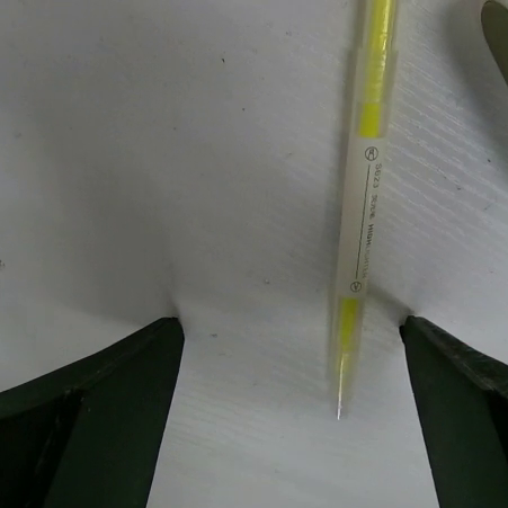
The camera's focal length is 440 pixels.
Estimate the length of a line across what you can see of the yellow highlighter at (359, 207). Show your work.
Physical span: about 1.0 cm
Opposite edges: (342, 206), (376, 209)
Span in the image = sqrt((376 - 342)^2 + (209 - 206)^2) = 34 px
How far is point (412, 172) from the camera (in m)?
0.125
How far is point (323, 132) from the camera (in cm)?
12.0
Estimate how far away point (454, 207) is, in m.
0.131
